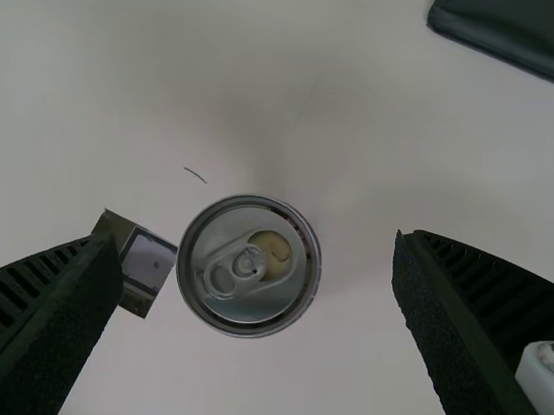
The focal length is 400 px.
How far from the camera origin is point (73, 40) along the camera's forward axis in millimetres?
341

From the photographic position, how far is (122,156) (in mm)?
319

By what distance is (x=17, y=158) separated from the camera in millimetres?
322

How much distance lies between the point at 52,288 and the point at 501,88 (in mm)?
345

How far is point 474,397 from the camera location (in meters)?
0.068

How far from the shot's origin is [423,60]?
1.064 feet

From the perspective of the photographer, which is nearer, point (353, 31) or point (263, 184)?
point (263, 184)

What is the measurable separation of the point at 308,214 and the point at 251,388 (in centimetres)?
13.3

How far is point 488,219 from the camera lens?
297 millimetres

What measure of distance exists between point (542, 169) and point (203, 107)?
0.890 feet

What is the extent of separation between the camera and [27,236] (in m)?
0.309

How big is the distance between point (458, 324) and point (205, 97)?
28.9cm

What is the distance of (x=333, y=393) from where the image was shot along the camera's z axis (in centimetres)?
27.7

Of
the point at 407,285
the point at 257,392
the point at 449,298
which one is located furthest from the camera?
the point at 257,392

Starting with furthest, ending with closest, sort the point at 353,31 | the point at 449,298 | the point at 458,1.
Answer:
1. the point at 353,31
2. the point at 458,1
3. the point at 449,298

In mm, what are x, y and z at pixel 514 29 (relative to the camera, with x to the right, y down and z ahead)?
(181, -136, 299)

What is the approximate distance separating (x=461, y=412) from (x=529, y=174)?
288 millimetres

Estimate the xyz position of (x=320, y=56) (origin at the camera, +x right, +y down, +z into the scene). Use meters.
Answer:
(0.036, -0.125, 0.328)

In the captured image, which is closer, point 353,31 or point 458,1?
point 458,1

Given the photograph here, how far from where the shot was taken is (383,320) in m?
0.285

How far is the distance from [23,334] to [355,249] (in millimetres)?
247

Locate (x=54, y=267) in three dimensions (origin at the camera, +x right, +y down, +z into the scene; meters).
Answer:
(-0.054, 0.014, 0.096)
